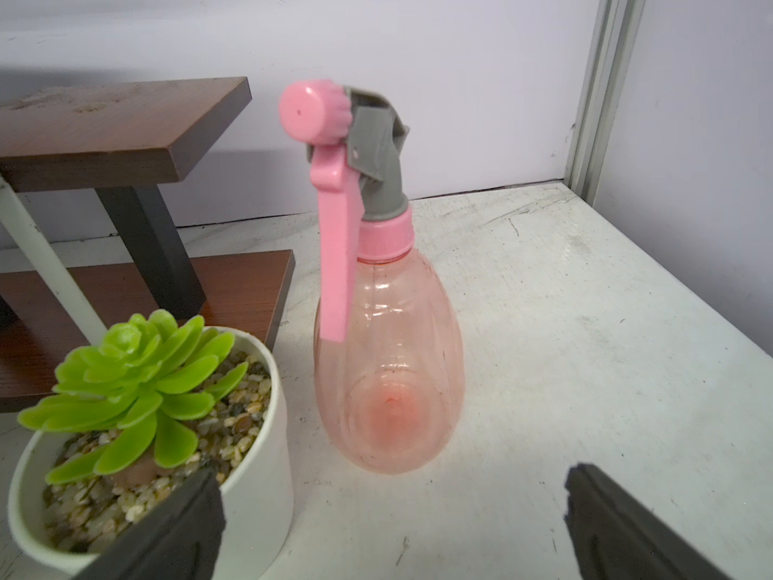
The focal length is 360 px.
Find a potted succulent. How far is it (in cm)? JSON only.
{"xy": [102, 467], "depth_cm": 10.5}
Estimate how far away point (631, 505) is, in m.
0.079
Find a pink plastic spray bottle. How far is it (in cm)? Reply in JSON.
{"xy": [388, 337], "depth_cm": 15.9}
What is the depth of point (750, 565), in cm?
16.6
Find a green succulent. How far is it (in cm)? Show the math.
Pixel: (127, 382)
Edge pixels: (105, 334), (168, 468)
Span in the image = √((168 − 105)² + (468 − 334)²) = 148 px
True span ≈ 4.8 cm
Distance = focal length × true span ÷ span in the image = 360 × 4.8 ÷ 148 = 11.7 cm
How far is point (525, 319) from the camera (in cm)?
29.5
